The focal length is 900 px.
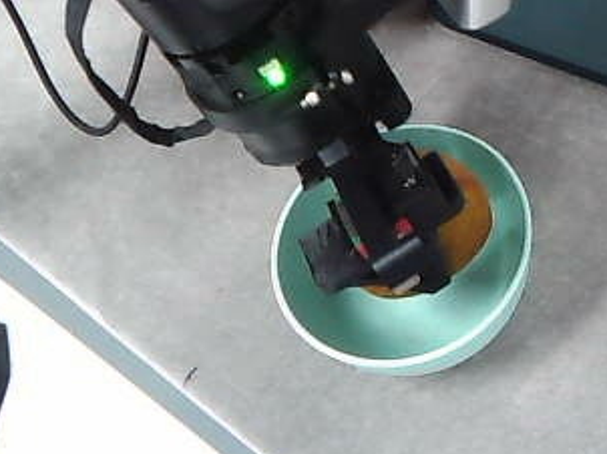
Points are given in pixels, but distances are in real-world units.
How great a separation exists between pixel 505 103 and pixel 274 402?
7.73 inches

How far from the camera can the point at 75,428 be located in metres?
0.489

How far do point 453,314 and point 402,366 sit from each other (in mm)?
52

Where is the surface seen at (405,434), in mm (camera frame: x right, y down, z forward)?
(46, 93, 420)

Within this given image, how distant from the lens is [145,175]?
0.549m

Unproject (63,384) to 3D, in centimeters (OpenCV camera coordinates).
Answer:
(-12.8, 8.3, 50.5)

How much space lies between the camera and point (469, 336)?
0.369 metres

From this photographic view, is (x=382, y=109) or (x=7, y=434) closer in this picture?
(x=382, y=109)

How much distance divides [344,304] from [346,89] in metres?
0.137

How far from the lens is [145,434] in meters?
0.473

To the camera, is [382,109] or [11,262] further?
[11,262]

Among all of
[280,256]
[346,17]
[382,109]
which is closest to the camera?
[346,17]

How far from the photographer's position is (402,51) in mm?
524

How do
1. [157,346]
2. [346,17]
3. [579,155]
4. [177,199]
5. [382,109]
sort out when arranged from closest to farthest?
[346,17]
[382,109]
[579,155]
[157,346]
[177,199]

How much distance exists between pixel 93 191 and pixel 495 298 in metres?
0.268

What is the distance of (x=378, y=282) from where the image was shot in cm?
36.1

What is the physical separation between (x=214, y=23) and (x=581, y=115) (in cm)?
24.8

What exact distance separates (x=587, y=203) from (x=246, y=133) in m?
0.195

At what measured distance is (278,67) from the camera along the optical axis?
30.3cm

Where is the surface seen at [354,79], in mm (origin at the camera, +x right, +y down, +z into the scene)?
(18, -53, 324)

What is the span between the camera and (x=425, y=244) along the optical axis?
0.343 m

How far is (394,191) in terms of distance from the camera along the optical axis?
1.113 ft

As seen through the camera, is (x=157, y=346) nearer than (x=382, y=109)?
No
